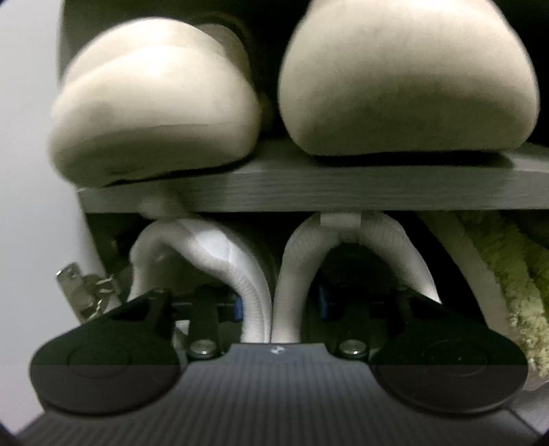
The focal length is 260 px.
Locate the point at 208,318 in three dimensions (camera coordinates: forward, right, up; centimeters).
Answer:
(7.5, -2.2, -3.0)

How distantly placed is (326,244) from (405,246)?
1.30 inches

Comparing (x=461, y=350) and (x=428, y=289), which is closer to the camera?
(x=461, y=350)

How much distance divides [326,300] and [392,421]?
2.48 inches

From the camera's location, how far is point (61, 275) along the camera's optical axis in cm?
11.1

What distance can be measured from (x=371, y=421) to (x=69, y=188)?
17.8 centimetres

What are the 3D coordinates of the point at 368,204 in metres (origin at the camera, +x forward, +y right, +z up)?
(0.090, 0.033, 0.006)

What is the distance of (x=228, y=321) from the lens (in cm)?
9.6

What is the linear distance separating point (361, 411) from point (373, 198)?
0.071 metres

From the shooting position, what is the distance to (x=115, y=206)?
12.1cm

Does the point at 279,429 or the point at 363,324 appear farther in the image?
the point at 363,324

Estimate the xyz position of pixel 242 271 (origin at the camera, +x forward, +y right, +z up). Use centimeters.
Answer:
(9.7, -1.4, -1.9)

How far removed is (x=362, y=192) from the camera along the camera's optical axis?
0.089m

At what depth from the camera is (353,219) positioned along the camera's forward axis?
93mm

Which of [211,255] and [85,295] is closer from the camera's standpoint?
[211,255]

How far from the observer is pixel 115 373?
0.041 metres

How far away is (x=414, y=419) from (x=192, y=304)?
3.01 inches

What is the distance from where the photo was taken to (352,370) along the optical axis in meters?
0.049

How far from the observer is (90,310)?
127 mm

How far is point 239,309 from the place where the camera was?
0.096m

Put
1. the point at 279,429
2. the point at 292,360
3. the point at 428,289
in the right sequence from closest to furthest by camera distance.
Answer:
the point at 279,429, the point at 292,360, the point at 428,289

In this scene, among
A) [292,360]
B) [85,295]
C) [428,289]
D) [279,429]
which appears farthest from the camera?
[85,295]

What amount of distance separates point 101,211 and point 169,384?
0.405 ft
